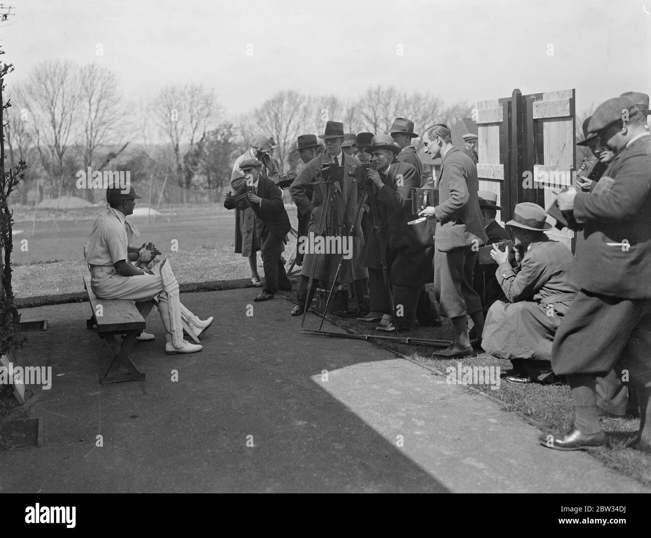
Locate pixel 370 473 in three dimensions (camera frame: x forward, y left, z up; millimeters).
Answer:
(4160, -263, -1186)

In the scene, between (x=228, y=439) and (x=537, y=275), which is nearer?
(x=228, y=439)

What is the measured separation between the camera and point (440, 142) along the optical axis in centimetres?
677

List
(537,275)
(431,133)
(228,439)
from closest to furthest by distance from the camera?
(228,439), (537,275), (431,133)

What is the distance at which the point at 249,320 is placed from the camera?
8.51 meters

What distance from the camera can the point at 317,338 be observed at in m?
7.62

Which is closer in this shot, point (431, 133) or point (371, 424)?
point (371, 424)

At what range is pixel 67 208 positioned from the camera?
113 ft

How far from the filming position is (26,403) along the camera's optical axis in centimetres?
554

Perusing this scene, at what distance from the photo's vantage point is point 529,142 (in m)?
7.99

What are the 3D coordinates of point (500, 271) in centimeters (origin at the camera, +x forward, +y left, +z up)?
(599, -146, -2)

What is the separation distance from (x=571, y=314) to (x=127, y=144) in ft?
157

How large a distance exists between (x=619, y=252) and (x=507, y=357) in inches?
72.7

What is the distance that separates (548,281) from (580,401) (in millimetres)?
1570

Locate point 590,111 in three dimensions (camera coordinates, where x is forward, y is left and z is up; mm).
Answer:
(35156, -12988, 7716)

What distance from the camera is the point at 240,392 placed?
579cm

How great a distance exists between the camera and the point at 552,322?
5605mm

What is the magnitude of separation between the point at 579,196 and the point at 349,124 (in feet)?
158

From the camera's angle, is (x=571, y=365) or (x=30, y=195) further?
(x=30, y=195)

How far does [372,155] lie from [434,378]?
297cm

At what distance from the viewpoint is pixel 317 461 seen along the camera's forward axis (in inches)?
172

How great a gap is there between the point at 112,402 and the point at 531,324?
11.0 ft

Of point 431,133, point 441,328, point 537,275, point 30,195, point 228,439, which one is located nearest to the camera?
point 228,439
